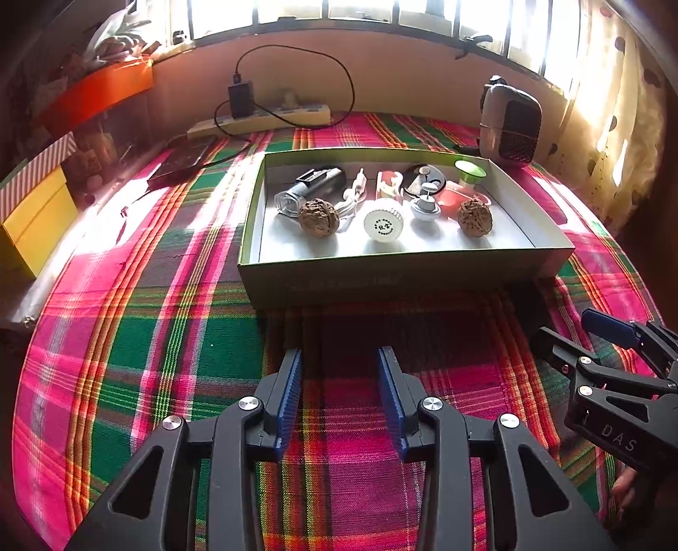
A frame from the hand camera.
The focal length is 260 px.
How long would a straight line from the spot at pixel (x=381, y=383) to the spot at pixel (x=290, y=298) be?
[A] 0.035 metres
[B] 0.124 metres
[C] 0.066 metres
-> C
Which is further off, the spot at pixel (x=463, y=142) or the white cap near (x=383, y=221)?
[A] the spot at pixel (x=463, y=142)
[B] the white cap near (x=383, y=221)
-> A
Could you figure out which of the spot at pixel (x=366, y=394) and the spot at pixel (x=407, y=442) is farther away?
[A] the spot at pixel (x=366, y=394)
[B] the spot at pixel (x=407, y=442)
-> A
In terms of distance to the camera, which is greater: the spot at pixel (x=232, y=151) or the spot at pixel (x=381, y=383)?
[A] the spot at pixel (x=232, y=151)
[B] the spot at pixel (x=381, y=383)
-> A
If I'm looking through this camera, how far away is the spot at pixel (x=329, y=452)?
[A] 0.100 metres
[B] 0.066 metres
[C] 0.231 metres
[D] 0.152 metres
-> A
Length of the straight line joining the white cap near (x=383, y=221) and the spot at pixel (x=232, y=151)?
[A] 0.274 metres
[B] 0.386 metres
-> A
